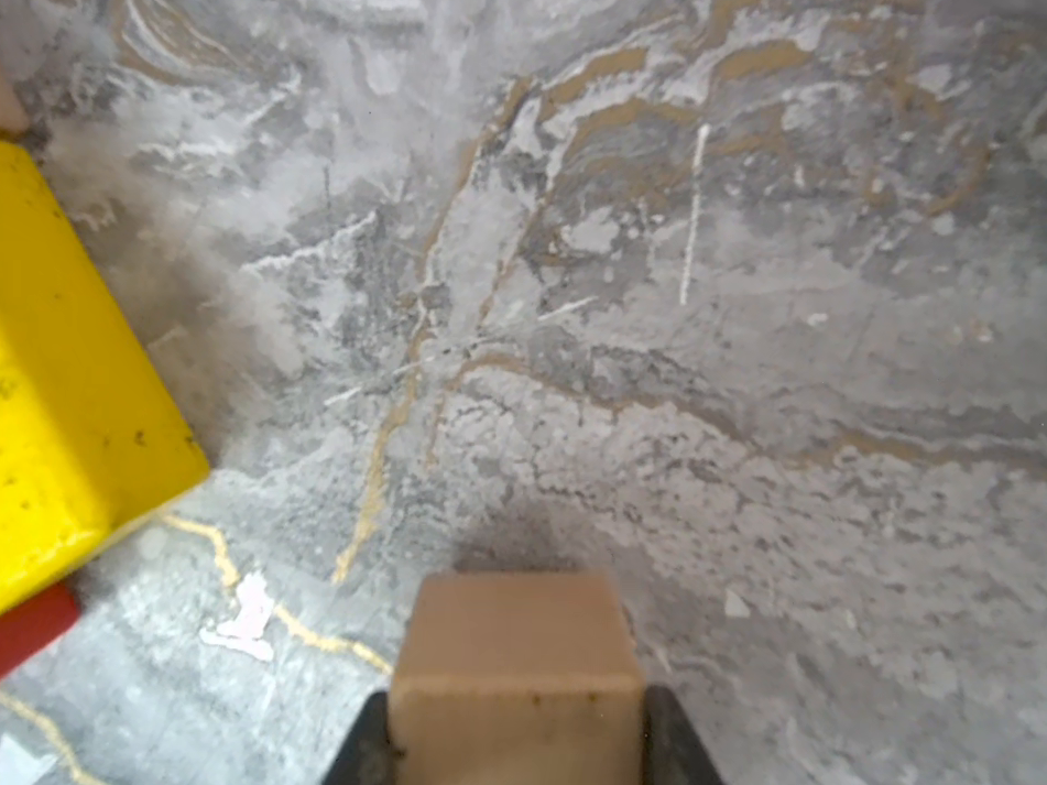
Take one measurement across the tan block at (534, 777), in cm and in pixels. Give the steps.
True size ≈ 2.6 cm
Edges: (395, 777), (640, 777)
Size in the image = 640 - 395 = 245 px
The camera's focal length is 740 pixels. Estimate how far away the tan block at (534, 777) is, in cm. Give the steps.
Depth = focal length × true size / size in the image = 740 × 2.6 / 245 = 7.9 cm
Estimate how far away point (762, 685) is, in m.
0.116
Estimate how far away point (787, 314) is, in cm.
11.4
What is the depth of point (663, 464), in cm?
11.6
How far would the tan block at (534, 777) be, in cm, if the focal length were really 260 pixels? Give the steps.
Depth = focal length × true size / size in the image = 260 × 2.6 / 245 = 2.8 cm
